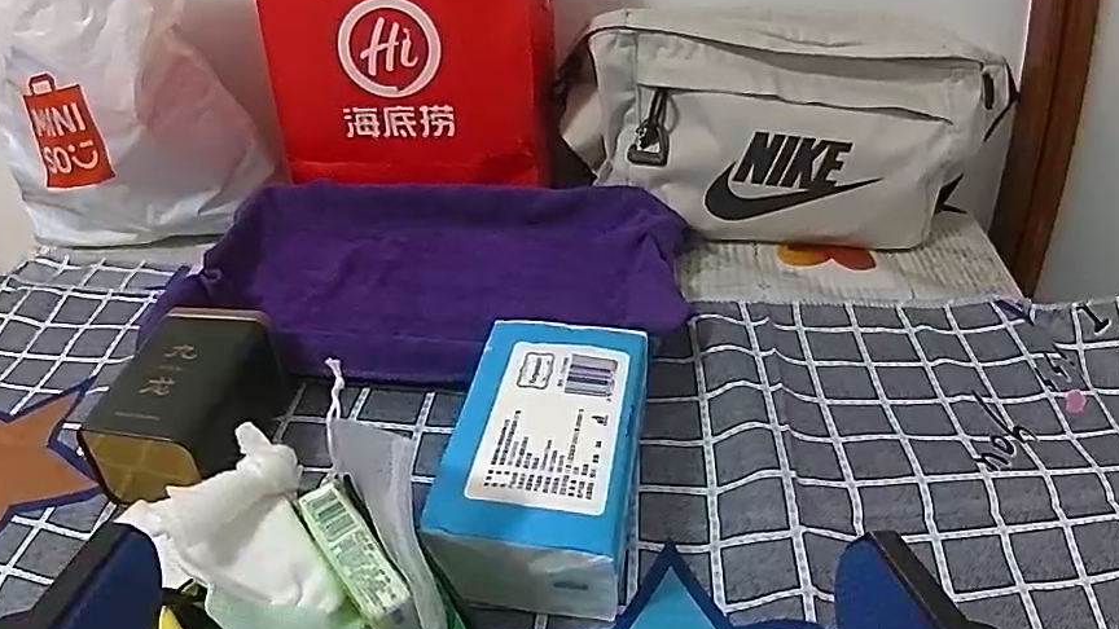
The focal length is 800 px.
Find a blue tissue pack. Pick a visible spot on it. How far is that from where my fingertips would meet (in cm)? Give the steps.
Where the fingertips would meet: at (507, 523), depth ≈ 12.9 cm
Blue tissue pack: at (530, 506), depth ≈ 34.5 cm
Ahead = object depth - fingertip depth = 34.5 - 12.9 = 21.6 cm
Right of the fingertips ≈ 1.2 cm
Down from the fingertips ≈ 5.3 cm
Distance = sqrt(ahead^2 + right^2 + down^2) = sqrt(21.6^2 + 1.2^2 + 5.3^2) = 22.3 cm
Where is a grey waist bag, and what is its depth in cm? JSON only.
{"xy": [767, 126], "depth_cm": 58.2}
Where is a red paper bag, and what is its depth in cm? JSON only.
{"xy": [407, 9], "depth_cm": 58.8}
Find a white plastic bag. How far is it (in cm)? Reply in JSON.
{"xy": [127, 137], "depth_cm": 58.7}
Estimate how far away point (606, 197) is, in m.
0.630
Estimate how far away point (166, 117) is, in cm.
60.0
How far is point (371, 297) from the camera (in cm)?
58.3
